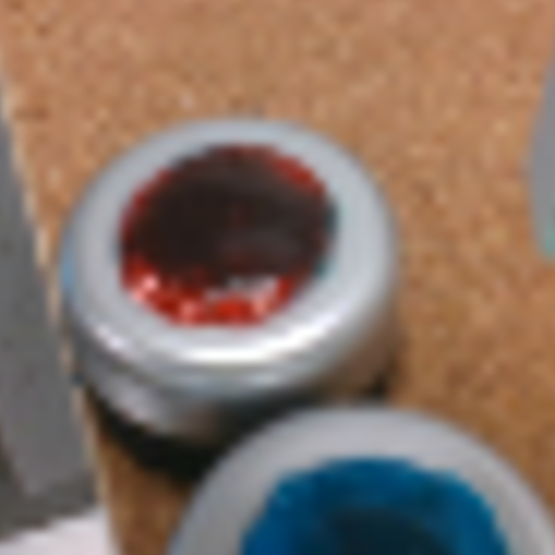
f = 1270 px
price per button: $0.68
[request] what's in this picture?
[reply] a blurry close-up of two round silver-rimmed button-like things, one dark red and one blue, on a speckled brown surface.
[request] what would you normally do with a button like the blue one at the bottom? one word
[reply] press
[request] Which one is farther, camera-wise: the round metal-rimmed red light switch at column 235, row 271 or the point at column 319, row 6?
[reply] the point at column 319, row 6
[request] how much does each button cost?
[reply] each button costs $0.68.
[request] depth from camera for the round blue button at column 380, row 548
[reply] 19.6 cm
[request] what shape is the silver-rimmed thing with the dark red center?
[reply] round, like a short cylinder
